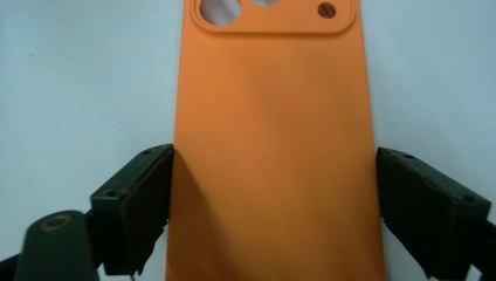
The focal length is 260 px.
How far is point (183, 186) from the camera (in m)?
0.080
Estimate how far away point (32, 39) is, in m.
0.116
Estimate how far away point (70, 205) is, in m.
0.099
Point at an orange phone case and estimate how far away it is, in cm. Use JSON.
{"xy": [276, 217], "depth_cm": 7.8}
